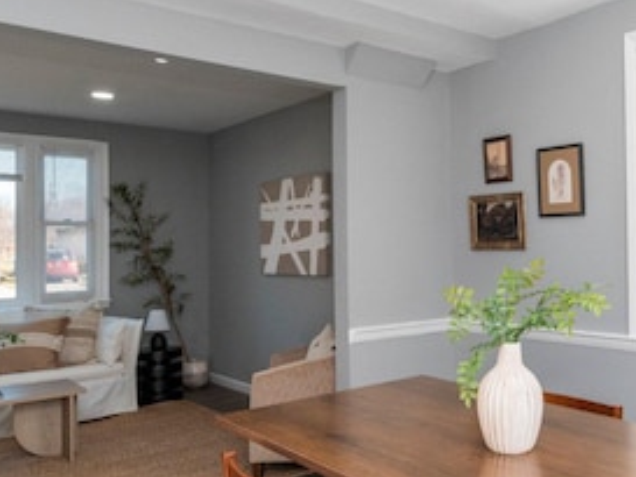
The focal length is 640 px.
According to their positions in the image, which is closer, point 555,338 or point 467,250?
point 555,338

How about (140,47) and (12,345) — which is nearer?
(140,47)

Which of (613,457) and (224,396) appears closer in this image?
(613,457)

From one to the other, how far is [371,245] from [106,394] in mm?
2912

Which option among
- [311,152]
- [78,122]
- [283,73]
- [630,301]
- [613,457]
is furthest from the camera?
[78,122]

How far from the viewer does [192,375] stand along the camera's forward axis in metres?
6.66

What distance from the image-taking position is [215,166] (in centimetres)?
704

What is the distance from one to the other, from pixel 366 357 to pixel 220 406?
2.42m

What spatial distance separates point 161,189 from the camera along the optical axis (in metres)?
6.95

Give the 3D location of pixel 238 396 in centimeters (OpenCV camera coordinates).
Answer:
(-66, 147, 628)

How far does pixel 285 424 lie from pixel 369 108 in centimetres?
234

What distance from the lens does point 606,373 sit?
310cm

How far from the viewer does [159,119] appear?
6.49 meters

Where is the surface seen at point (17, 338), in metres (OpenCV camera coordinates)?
(-2.27, 0.78, 5.71)

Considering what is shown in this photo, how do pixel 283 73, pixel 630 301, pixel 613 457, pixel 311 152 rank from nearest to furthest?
1. pixel 613 457
2. pixel 630 301
3. pixel 283 73
4. pixel 311 152

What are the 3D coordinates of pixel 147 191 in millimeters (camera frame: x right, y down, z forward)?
(-1587, -465, 6873)

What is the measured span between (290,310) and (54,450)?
1.91m

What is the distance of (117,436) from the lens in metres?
5.15

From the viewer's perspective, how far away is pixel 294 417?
2.15m

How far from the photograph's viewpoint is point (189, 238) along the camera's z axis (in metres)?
7.07

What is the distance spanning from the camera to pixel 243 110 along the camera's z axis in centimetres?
590

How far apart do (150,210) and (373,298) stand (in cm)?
360

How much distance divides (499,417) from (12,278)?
18.8 feet
